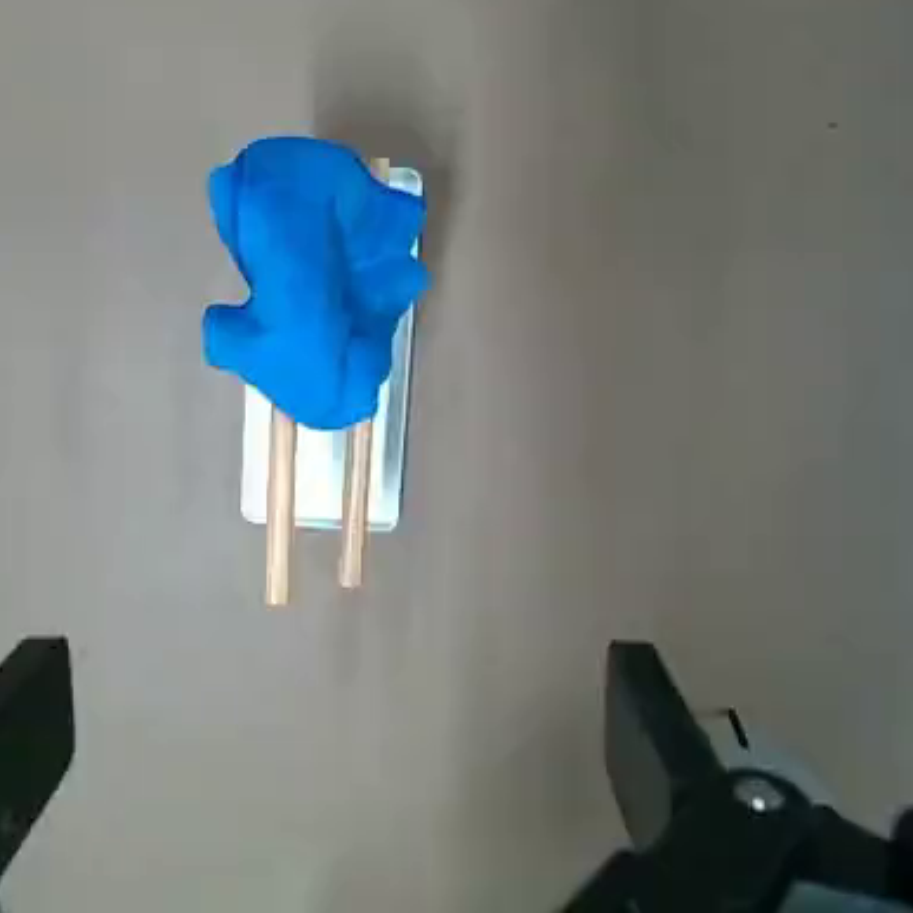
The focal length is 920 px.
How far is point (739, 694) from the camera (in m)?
0.635
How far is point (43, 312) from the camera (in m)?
0.604
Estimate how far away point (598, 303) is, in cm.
60.0
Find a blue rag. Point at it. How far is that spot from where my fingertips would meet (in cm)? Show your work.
Where the fingertips would meet: pixel (344, 657), depth ≈ 15.6 cm
Blue rag: pixel (319, 239), depth ≈ 42.6 cm
Ahead = object depth − fingertip depth = 42.6 − 15.6 = 27.0 cm
Right of the fingertips ≈ -2.6 cm
Down from the fingertips ≈ -10.7 cm
Distance = √(ahead² + right² + down²) = √(27.0² + (-2.6)² + (-10.7)²) = 29.2 cm
